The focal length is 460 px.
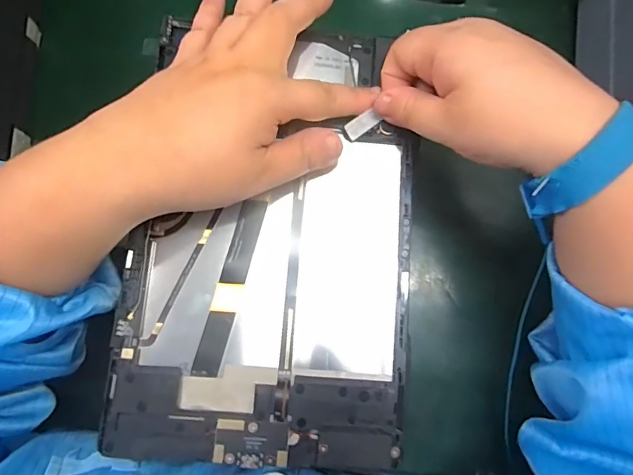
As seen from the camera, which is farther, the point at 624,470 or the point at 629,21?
the point at 629,21

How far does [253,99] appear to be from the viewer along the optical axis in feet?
0.686

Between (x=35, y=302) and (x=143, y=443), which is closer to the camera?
(x=35, y=302)

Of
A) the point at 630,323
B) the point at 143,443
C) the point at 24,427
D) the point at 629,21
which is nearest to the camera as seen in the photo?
the point at 630,323

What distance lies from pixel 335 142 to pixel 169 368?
14.2 centimetres

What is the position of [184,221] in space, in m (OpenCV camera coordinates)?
(-0.070, -0.009, 0.245)

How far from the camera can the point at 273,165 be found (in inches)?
8.63

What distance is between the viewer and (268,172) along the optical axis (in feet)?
0.719

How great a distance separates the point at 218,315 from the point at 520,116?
173 millimetres

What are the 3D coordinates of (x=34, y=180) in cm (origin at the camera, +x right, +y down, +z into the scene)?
(-11.7, -2.4, 19.2)

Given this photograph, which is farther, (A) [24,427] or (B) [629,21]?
(B) [629,21]

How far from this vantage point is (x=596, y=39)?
317mm

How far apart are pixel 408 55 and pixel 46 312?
20.8 centimetres

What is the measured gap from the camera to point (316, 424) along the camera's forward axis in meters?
0.226

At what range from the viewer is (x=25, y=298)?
0.196m

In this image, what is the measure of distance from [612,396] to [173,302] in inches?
8.49

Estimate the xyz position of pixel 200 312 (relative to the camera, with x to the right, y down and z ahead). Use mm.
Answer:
(-60, 38, 239)

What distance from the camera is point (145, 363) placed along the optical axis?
233 millimetres

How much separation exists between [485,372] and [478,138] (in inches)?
6.87

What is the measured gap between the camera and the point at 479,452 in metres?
0.302

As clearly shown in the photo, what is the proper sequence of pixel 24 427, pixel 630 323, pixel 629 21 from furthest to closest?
pixel 629 21 → pixel 24 427 → pixel 630 323

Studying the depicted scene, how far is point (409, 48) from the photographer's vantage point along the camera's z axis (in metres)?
0.226

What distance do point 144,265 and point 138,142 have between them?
0.071 m
